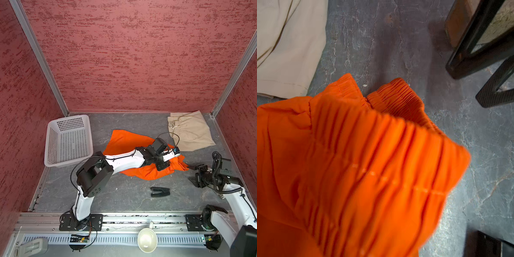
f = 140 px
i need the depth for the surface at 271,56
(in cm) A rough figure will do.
The depth of the surface at 271,56 is 20 centimeters.
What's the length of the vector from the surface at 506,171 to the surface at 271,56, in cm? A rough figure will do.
Straight-line distance, the surface at 506,171 to the surface at 271,56: 35 centimeters.
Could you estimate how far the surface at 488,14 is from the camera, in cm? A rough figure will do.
The surface at 488,14 is at a depth of 9 centimeters.
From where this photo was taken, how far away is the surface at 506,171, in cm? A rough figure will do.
Looking through the camera, the surface at 506,171 is about 20 centimeters away.
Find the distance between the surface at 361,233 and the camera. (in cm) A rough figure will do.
From the lens, the surface at 361,233 is about 6 centimeters away.
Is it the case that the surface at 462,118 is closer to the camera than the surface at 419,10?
yep
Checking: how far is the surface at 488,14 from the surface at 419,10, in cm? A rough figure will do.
From the surface at 488,14 to the surface at 419,10 it is 21 centimeters.
